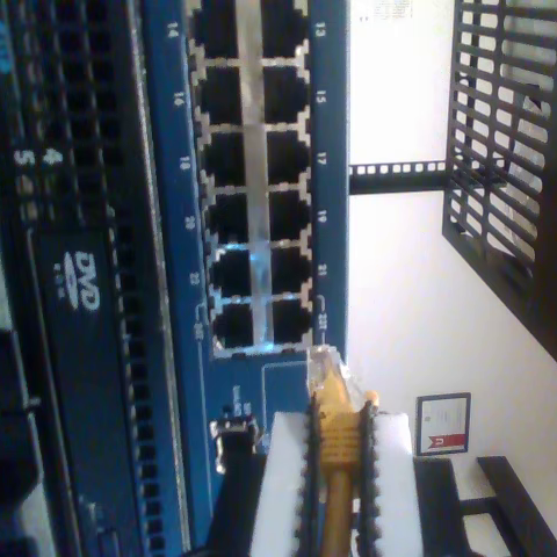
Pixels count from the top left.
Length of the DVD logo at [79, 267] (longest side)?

0.013 m

